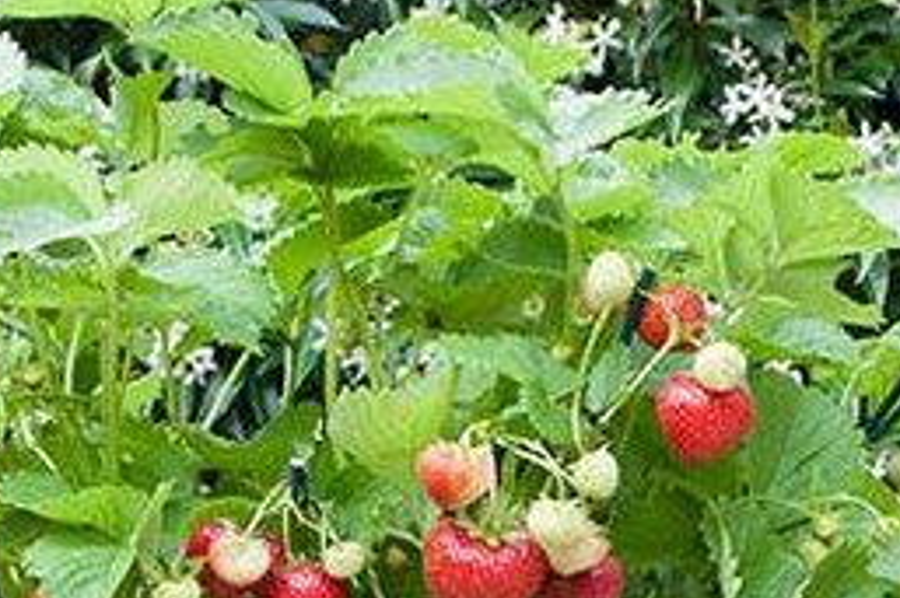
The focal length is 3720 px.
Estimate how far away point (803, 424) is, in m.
1.470
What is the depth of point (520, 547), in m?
1.383
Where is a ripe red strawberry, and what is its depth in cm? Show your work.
Location: (481, 571)
Opposite edges: (421, 557), (541, 585)
Apparent span = sqrt((541 - 421)^2 + (585 - 557)^2) = 123 px
Real span ≈ 4.5 cm
Distance from the camera = focal length * real span / apparent span = 3720 * 4.5 / 123 = 136.1 cm
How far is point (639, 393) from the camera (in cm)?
144.9
